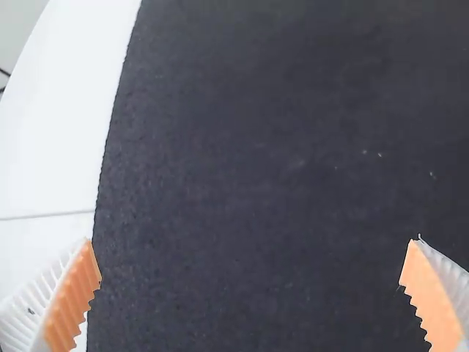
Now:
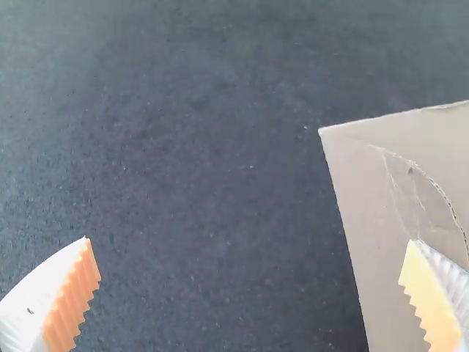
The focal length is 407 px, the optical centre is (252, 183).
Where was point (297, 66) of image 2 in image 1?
[456, 19]
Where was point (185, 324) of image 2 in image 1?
[405, 128]
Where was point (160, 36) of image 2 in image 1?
out of view
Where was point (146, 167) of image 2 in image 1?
[376, 49]
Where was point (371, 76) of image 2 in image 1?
out of view
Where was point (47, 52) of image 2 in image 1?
out of view
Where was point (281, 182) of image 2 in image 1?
[454, 70]
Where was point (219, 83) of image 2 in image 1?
[413, 18]
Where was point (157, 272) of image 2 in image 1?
[388, 99]
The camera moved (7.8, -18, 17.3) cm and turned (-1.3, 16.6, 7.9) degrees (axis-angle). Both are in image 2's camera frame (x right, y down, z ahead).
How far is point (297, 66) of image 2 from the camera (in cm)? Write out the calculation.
Match in image 1: (456, 19)
Lens distortion: too large to triangulate
Estimated depth ≈ 38.0 cm
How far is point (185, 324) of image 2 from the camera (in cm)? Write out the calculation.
Match in image 1: (405, 128)
Lens distortion: too large to triangulate
Estimated depth ≈ 26.2 cm
